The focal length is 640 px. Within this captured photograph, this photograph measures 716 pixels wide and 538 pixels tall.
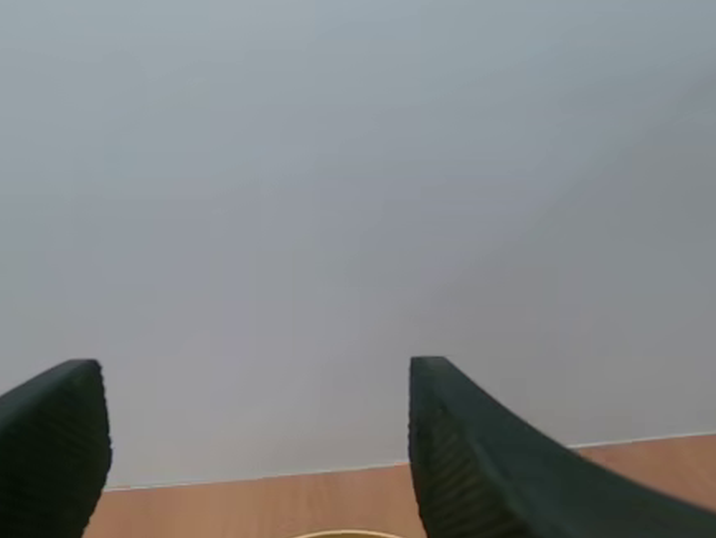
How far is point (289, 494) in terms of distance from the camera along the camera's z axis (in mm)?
482

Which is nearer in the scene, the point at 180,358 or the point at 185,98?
the point at 185,98

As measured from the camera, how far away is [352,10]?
359mm

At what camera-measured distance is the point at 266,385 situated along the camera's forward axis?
468 mm

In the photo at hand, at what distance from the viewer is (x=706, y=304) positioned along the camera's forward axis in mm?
462

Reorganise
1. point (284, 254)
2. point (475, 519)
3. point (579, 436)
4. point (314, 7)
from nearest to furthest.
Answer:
point (475, 519)
point (314, 7)
point (284, 254)
point (579, 436)

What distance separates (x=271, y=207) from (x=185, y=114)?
0.08 m

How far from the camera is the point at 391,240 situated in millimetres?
425

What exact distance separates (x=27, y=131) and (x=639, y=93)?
37.6cm

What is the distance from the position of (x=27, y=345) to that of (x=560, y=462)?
44.8cm

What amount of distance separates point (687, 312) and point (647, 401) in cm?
7.6

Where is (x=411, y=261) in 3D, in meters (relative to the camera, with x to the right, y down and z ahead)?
(0.035, -0.005, 0.433)

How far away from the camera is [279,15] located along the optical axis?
14.05 inches

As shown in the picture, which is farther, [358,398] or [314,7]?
[358,398]

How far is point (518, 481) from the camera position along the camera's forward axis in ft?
0.23

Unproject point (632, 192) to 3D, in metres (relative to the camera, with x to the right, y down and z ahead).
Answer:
(0.178, -0.050, 0.423)

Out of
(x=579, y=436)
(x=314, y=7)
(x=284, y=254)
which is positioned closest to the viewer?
(x=314, y=7)

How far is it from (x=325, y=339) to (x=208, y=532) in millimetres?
158

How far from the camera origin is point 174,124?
0.38 metres

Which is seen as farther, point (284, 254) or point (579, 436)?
point (579, 436)

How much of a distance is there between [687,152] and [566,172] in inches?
3.07

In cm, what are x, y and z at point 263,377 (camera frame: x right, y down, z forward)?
(-6.9, 7.7, 46.5)

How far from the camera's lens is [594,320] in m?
0.46
